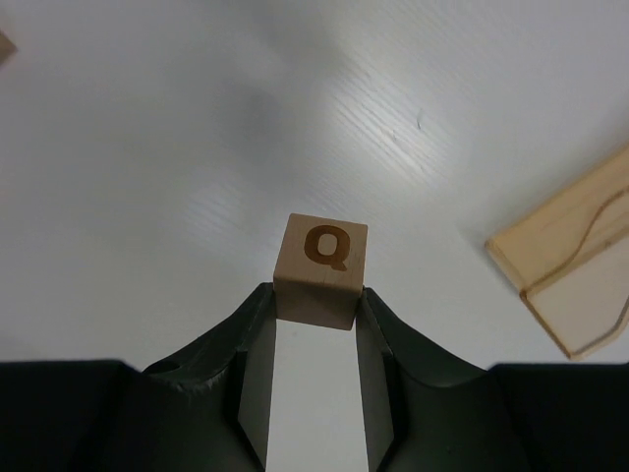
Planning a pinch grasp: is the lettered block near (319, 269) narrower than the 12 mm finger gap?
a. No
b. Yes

a

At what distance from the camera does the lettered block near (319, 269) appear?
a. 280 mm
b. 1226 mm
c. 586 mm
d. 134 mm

d

